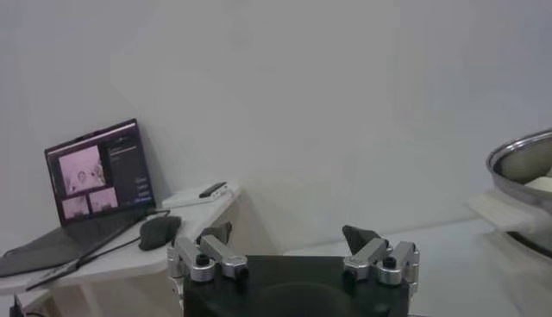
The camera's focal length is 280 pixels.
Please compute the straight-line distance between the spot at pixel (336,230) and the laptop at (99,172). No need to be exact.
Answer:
About 27 in.
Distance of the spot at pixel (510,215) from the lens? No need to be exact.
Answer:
About 12 in.
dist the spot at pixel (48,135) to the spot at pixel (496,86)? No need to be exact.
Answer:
About 47 in.
